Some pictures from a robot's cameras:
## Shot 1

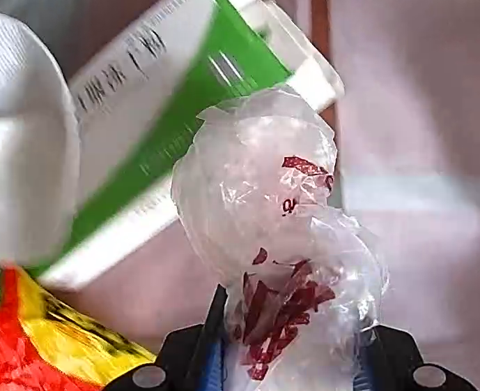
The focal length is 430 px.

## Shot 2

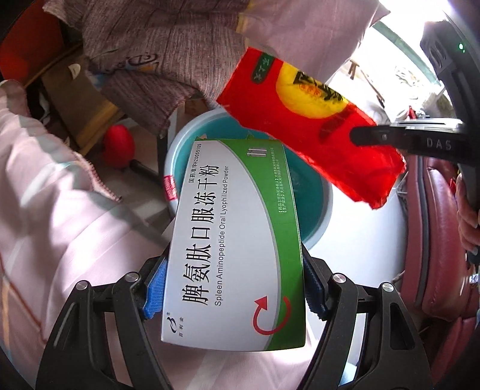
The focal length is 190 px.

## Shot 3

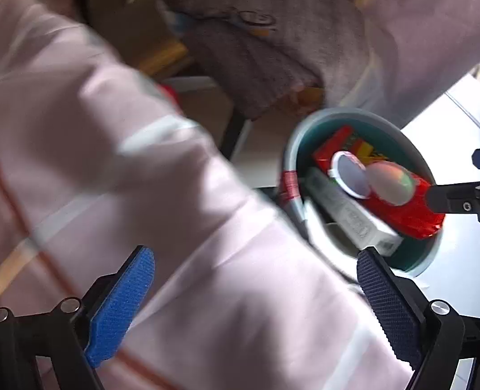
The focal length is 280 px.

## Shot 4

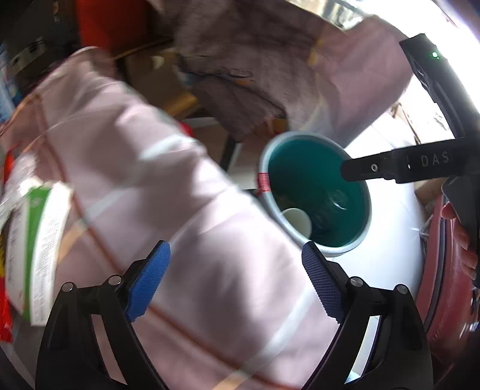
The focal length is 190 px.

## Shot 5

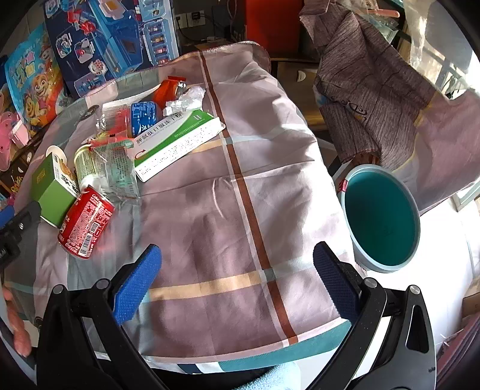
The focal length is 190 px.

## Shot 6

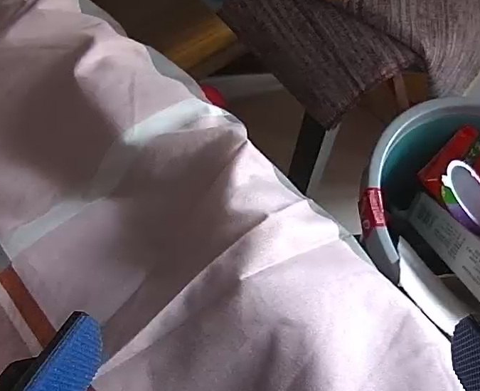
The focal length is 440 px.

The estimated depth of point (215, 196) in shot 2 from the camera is 0.112 metres.
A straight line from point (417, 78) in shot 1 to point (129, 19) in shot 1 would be 0.159 metres long.
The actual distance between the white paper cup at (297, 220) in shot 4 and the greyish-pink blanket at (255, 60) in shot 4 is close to 0.349 metres.
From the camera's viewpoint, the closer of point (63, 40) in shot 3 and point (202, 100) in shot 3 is point (63, 40) in shot 3.
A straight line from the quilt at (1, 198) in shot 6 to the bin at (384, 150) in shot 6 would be 0.258 metres long.
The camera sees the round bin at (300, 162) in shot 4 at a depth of 0.388 metres.
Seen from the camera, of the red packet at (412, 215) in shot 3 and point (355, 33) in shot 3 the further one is point (355, 33) in shot 3.
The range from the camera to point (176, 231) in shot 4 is 0.134 metres.
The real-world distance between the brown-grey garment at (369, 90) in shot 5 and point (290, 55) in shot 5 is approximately 0.296 metres.
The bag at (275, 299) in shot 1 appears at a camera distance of 0.095 metres.
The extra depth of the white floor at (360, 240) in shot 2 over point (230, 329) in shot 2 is 0.664 metres.
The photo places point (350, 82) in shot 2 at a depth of 1.492 metres.
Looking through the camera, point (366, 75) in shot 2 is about 1.216 metres away.
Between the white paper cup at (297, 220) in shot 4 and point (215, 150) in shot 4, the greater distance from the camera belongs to point (215, 150) in shot 4.
